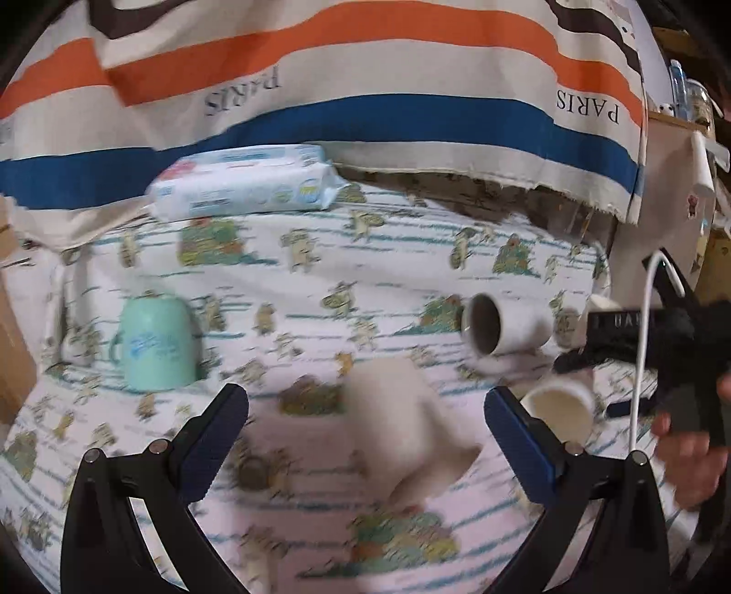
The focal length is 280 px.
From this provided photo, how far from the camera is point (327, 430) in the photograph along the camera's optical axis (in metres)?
0.221

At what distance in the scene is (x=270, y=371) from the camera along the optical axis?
0.277 meters

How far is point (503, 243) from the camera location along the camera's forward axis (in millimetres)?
347

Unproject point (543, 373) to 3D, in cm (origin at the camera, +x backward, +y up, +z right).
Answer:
(-31.0, -9.1, 23.8)

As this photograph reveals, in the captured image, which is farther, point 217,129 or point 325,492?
point 217,129

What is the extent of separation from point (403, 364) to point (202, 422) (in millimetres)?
165

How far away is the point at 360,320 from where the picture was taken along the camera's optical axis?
1.167 feet

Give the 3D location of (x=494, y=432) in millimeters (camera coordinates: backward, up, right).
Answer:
(-94, -50, 52)

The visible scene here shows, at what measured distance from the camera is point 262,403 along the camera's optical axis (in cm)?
23.2

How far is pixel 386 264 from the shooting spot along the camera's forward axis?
0.318 metres

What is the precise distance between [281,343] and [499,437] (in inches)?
10.87

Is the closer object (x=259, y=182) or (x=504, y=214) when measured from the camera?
(x=259, y=182)

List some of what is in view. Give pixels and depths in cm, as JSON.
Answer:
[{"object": "patterned tabletop", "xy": [297, 283], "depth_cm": 30.7}, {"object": "blurred pale cup", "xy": [402, 430], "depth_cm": 15.9}, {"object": "white cup", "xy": [505, 327], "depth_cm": 29.2}, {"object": "mint cup", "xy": [156, 343], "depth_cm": 21.0}]

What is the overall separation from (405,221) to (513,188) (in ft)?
1.151

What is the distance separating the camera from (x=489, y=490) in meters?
0.176

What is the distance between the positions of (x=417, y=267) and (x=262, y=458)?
262mm

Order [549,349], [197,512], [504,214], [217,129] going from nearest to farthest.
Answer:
[197,512]
[217,129]
[549,349]
[504,214]

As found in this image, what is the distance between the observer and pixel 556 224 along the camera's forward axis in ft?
1.286
